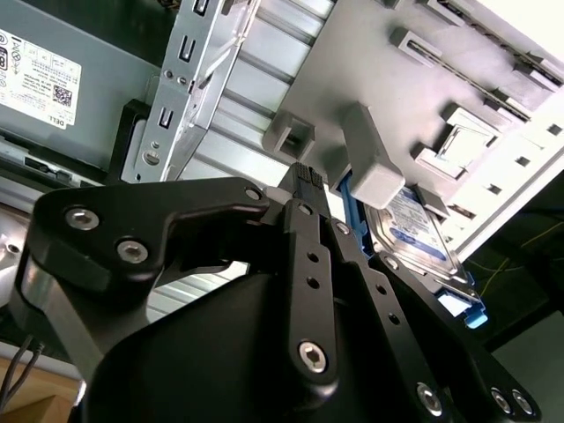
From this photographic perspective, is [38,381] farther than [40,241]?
Yes

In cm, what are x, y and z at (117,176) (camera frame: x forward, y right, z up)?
(20.7, -9.8, 2.0)

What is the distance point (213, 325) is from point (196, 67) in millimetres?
137

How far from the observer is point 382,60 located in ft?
1.039

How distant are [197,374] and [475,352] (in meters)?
0.072

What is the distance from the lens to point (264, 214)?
119mm

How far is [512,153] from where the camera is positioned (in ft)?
1.197

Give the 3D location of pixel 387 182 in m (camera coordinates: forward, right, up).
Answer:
(0.229, 0.070, 0.018)

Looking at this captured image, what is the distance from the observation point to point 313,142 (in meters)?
0.323

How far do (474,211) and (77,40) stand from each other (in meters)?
0.413

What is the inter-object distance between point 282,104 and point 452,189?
0.209 m

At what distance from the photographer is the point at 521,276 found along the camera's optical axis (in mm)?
1507

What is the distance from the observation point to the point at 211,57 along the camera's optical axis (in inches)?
7.40

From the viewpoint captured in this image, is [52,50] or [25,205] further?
[25,205]

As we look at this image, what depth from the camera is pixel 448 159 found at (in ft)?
1.152

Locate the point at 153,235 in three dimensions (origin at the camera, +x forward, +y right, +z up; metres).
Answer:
(0.078, -0.029, -0.006)

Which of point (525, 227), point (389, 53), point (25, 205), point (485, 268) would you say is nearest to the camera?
point (389, 53)

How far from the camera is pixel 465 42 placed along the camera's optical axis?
30.3 centimetres

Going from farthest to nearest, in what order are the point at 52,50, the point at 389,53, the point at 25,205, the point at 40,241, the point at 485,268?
the point at 485,268, the point at 25,205, the point at 389,53, the point at 52,50, the point at 40,241

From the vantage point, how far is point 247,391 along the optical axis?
61 mm

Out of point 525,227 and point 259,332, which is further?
point 525,227

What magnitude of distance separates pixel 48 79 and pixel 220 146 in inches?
7.86

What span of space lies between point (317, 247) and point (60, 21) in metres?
0.177
